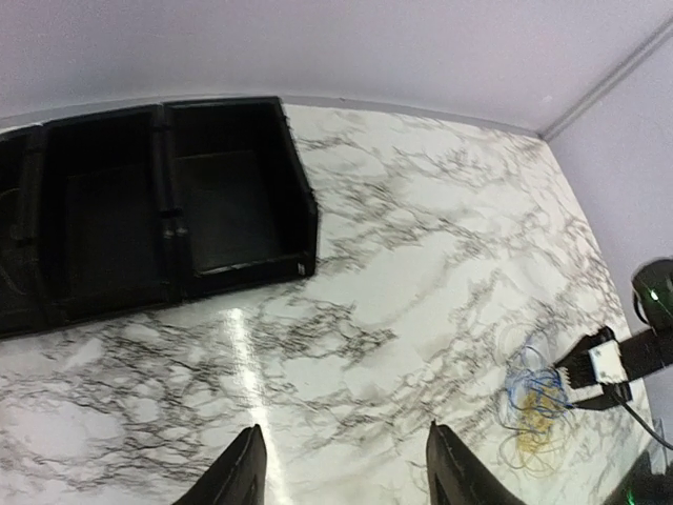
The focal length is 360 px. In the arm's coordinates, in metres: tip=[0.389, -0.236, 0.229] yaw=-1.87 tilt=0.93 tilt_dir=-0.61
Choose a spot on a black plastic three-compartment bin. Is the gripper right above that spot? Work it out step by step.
Black plastic three-compartment bin: at (141, 207)
Spot straight below the gripper: (250, 422)
Offset right in the image ≈ -0.129 m
Offset up in the image ≈ 0.191 m
Image right, in the arm's axes = (cos(yaw), sin(yaw)) = (cos(-1.87), sin(-1.87)) = (-0.295, -0.956)
Image up, in the arm's axes = (-sin(yaw), cos(yaw)) = (0.956, -0.295)
Move = offset right · image right + offset up · image up = -0.129 · (-0.295, -0.956) + 0.191 · (0.956, -0.295) = (0.221, 0.067) m
New position = tip + move = (0.389, -0.236) + (0.221, 0.067) = (0.610, -0.169) m
Length of the move = √(0.221² + 0.067²) = 0.231 m
Lined up (within 0.02 m)? 0.231 ≥ 0.02, so no
